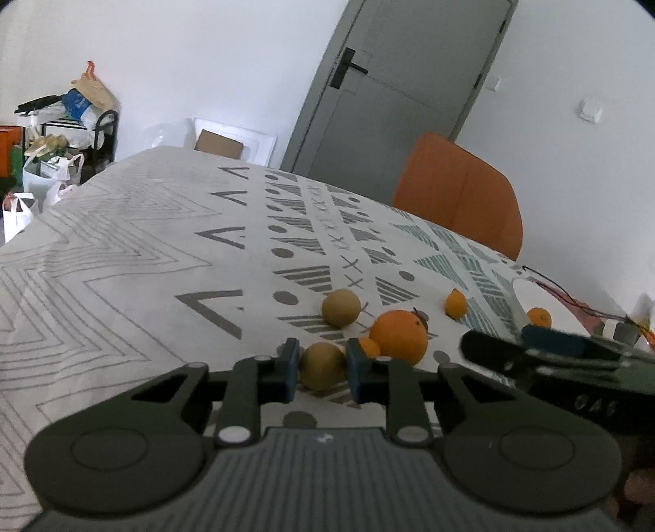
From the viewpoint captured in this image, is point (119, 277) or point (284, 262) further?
point (284, 262)

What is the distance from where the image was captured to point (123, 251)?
18.5cm

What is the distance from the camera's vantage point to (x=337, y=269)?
0.263m

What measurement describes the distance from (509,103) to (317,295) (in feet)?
5.247

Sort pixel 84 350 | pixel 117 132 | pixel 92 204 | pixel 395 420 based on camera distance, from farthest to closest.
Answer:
1. pixel 117 132
2. pixel 92 204
3. pixel 84 350
4. pixel 395 420

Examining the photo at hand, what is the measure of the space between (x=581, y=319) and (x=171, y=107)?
6.220ft

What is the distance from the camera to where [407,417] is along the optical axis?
66 mm

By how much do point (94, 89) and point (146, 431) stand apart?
5.966 ft

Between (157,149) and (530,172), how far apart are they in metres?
1.345

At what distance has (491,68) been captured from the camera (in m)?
1.293

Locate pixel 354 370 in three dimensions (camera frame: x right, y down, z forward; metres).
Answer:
(0.011, 0.036, 0.110)

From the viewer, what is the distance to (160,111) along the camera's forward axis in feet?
4.236

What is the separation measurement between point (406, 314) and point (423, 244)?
0.753ft

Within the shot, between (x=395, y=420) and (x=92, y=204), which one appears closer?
(x=395, y=420)

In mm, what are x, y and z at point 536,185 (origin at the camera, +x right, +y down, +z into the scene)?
(883, -369, 1012)

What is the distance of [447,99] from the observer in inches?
56.56

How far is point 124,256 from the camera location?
182 millimetres

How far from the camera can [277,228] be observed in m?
0.291

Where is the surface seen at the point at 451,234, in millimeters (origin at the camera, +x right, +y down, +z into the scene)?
(228, -71, 516)

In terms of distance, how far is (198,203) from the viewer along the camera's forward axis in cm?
27.9

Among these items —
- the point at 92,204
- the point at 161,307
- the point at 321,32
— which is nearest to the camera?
the point at 161,307

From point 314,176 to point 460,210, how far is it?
1020 millimetres
